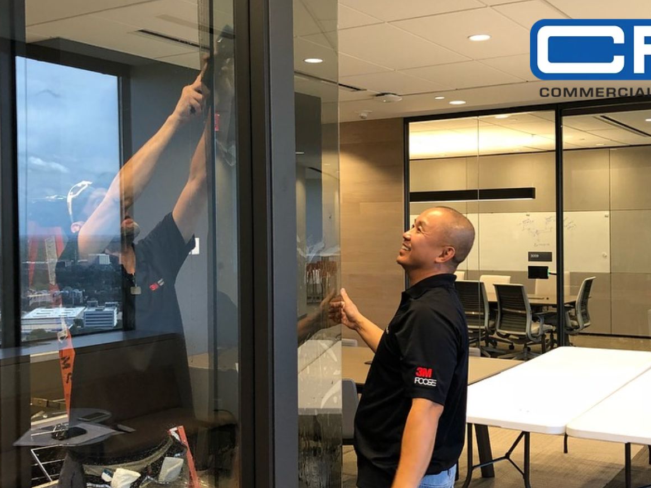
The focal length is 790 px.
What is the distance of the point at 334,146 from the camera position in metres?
1.97

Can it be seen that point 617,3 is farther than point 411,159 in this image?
No

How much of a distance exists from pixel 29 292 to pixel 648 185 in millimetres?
7038

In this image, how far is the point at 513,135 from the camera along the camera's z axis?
814 centimetres

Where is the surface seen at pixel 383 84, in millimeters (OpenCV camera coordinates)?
(502, -1372, 6731)

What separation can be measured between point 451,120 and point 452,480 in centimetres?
656

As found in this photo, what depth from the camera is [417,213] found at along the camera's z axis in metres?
8.73

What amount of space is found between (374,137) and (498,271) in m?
2.09

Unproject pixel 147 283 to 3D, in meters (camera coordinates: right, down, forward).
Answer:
(-0.32, 0.07, 1.45)

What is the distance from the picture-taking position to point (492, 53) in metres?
5.49

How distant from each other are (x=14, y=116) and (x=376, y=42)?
4204mm

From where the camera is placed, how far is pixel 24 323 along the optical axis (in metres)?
1.22

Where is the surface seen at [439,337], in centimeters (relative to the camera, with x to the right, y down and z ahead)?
(31, 25, 210)

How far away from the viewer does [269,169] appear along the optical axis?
1621 millimetres

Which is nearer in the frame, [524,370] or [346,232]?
[524,370]

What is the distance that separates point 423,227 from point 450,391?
0.49 metres

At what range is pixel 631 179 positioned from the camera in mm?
7379

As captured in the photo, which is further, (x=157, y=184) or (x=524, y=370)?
(x=524, y=370)

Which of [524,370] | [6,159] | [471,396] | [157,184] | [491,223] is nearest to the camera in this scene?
[6,159]

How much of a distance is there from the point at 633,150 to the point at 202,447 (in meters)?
6.76

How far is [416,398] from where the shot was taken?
2.04 m

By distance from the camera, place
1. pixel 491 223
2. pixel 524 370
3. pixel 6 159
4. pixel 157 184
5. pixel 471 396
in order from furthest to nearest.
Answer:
pixel 491 223 > pixel 524 370 > pixel 471 396 > pixel 157 184 > pixel 6 159

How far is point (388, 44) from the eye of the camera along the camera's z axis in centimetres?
525
